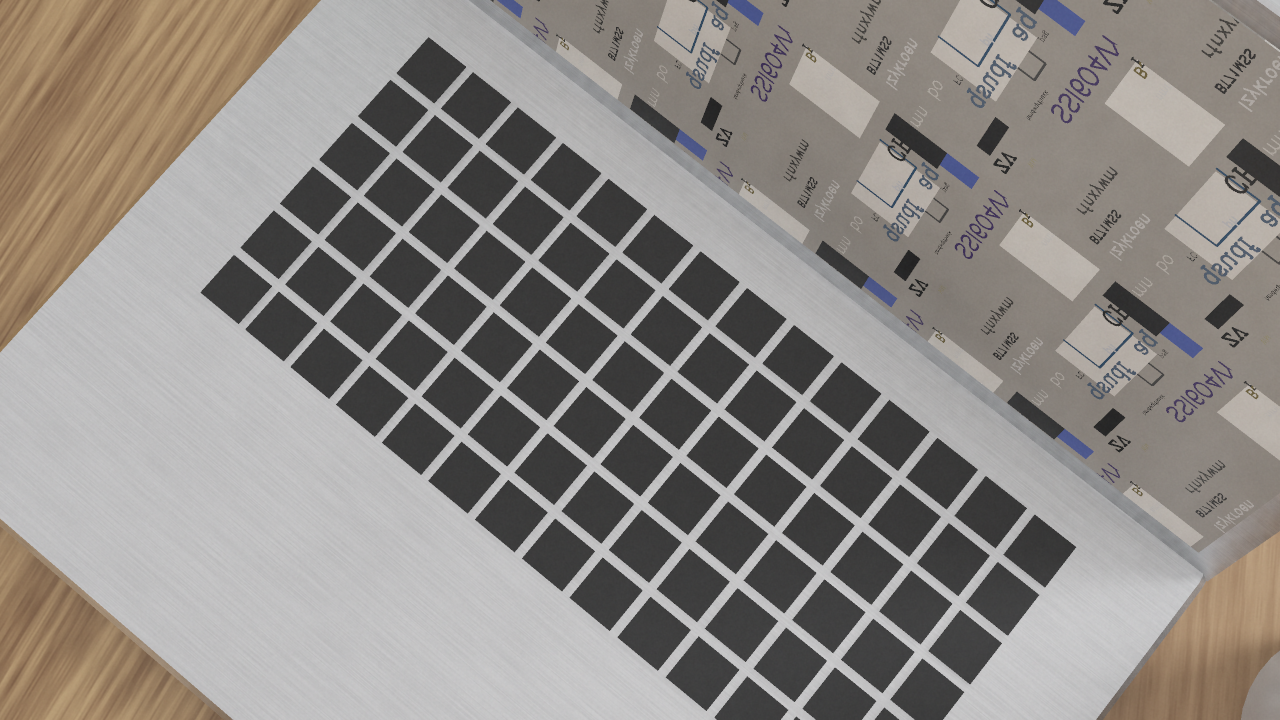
Give an estimate of the distance between the laptop @ (677, 361) and the spot at pixel (998, 511). Measure in cm.
11.0 cm
The laptop @ (677, 361) — depth in cm?
60.7 cm
Let me know how far beyond the spot at pixel (1015, 124) the spot at pixel (157, 439) sits along the viewing direction. Measure in cm.
10.0 cm
